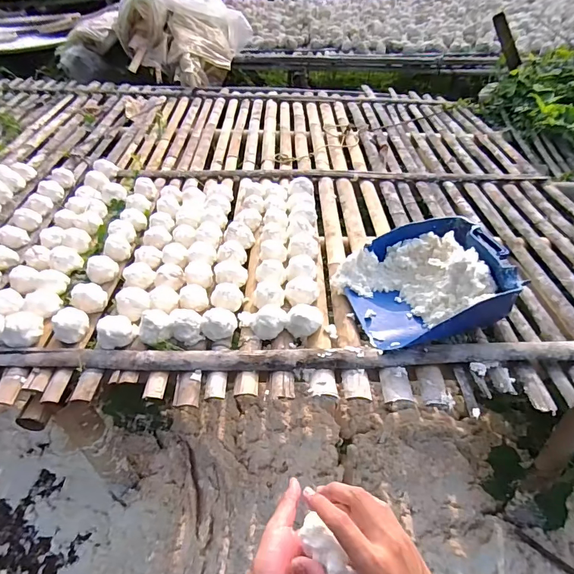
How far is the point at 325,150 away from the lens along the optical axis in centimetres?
152.9

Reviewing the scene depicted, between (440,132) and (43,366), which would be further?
(440,132)

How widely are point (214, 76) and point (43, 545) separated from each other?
7.320 ft

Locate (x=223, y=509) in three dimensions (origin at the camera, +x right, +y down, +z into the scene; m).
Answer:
(-0.184, 0.647, 1.165)

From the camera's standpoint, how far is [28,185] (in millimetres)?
1317

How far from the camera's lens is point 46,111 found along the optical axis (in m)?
1.805

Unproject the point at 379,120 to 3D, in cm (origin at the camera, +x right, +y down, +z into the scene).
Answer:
(41.1, -73.4, 177.0)

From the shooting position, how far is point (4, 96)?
1886 millimetres

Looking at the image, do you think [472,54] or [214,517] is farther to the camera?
[472,54]

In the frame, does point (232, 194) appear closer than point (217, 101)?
Yes

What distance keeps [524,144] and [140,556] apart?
2.048 meters

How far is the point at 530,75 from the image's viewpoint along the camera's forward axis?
1791mm

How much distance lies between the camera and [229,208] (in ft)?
3.936

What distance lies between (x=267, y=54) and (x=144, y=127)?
1147 millimetres

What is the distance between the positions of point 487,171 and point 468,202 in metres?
0.253

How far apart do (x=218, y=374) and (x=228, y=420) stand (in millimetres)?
619

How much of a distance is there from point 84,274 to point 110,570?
0.886 metres

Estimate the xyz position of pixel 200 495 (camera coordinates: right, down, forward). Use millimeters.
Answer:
(-259, 626, 1200)

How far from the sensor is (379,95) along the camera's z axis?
6.638ft

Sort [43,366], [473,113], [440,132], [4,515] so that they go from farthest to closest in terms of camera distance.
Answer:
[473,113] → [440,132] → [4,515] → [43,366]

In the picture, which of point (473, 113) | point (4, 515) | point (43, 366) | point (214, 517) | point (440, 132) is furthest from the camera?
point (473, 113)

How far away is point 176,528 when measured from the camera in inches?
44.46

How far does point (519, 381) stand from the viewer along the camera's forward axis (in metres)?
0.764
